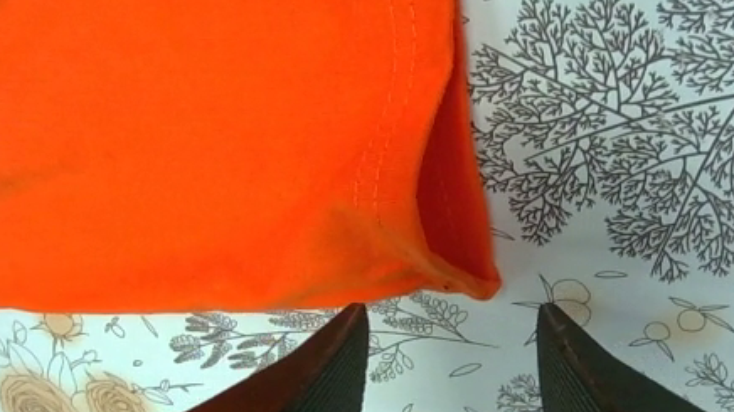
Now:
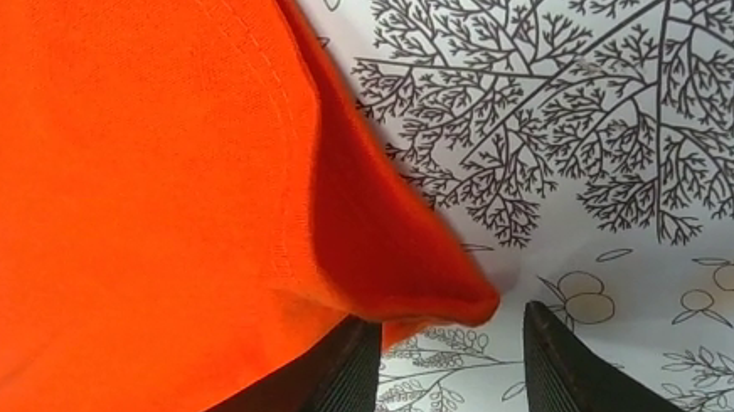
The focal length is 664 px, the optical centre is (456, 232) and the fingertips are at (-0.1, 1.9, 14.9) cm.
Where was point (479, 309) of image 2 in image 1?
[479, 286]
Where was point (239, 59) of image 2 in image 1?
[384, 4]
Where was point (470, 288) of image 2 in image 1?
[484, 267]
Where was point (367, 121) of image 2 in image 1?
[466, 98]
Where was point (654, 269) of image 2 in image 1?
[636, 296]
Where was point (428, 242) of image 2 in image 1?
[472, 217]
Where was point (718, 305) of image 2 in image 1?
[671, 339]
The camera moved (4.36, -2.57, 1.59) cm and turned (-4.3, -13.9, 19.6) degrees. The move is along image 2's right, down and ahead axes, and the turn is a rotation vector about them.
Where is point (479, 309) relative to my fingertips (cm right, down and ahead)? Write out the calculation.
In image 1: (479, 286)
Lens distortion: small
Without the rotation = (479, 286) rotated by (4.3, 13.9, -19.6) degrees = (651, 199)
Parallax in x = 651 - 479 = 172 px
Pixels from centre = 651 - 456 = 195 px
Depth = (focal length * move right - pixels from centre * move ahead) / parallax = (664 * 4.36 - 195 * 1.59) / 172 = (2895.04 - 310.05) / 172 = 2584.99 / 172 = 15.0 cm
Right of the camera = (x - centre x) * depth / focal length = (479 - 456) * 15.0 / 664 = 0.5 cm
Down from the camera = (y - centre y) * depth / focal length = (309 - 232) * 15.0 / 664 = 1.7 cm
From the fingertips = (right, down, depth) - fingertips = (0.5, 1.7, 15.0) - (-0.1, 1.9, 14.9) = (0.6, -0.2, 0.1) cm
Is that point where the fingertips would close? yes
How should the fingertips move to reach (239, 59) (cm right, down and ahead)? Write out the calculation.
In image 1: (384, 4)
Lens distortion: small
Without the rotation = (384, 4) rotated by (4.3, 13.9, -19.6) degrees = (460, -39)
Parallax in x = 460 - 239 = 221 px
Pixels from centre = 460 - 456 = 4 px
Depth = (focal length * move right - pixels from centre * move ahead) / parallax = (664 * 4.36 - 4 * 1.59) / 221 = (2895.04 - 6.36) / 221 = 2888.68 / 221 = 13.1 cm
Right of the camera = (x - centre x) * depth / focal length = (239 - 456) * 13.1 / 664 = -4.3 cm
Down from the camera = (y - centre y) * depth / focal length = (59 - 232) * 13.1 / 664 = -3.4 cm
From the fingertips = (right, down, depth) - fingertips = (-4.3, -3.4, 13.1) - (-0.1, 1.9, 14.9) = (-4.2, -5.3, -1.8) cm
Is that point where the fingertips would close? no
